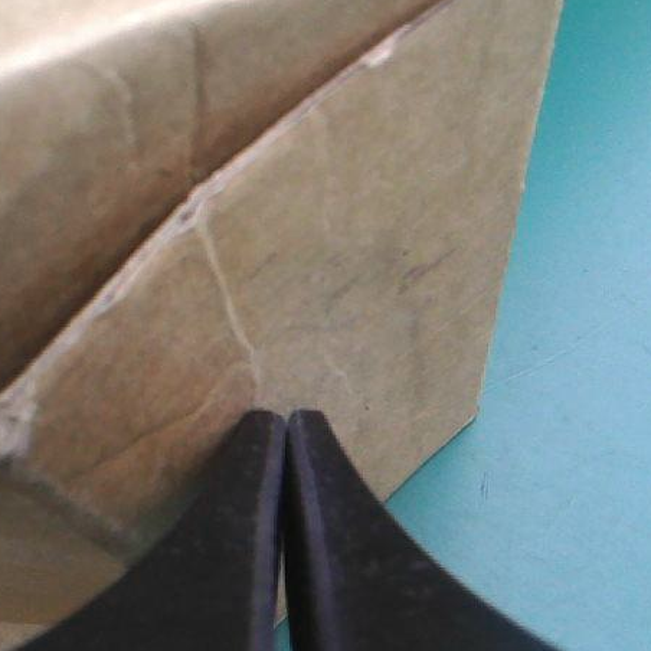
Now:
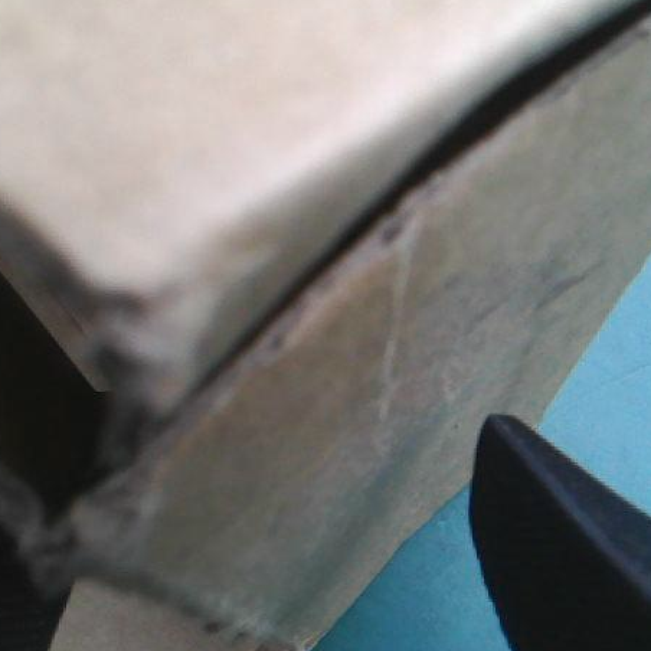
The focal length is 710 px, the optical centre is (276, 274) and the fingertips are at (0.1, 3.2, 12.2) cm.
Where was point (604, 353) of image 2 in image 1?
[506, 345]
